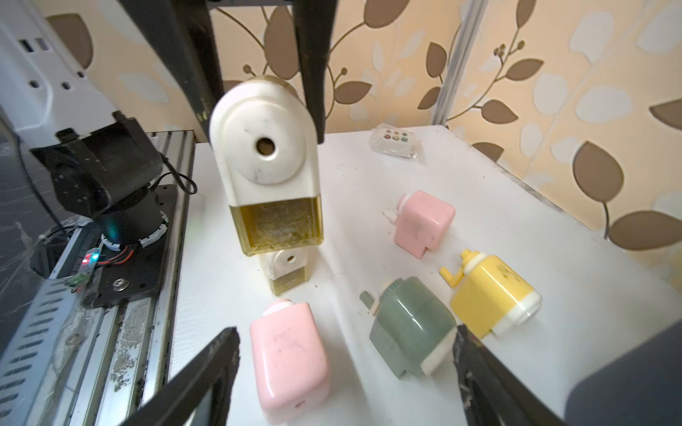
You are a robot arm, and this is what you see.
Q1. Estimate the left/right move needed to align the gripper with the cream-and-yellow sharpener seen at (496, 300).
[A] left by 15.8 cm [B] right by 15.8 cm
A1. B

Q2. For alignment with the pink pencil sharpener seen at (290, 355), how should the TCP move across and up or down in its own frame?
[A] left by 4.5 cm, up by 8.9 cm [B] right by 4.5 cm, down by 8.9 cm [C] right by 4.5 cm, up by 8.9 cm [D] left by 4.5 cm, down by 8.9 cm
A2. D

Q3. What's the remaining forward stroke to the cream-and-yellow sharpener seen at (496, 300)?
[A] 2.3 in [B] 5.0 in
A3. B

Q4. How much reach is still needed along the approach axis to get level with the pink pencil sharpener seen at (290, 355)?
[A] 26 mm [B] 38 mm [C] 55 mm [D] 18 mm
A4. C

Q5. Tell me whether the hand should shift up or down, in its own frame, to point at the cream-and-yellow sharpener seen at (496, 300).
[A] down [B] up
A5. A

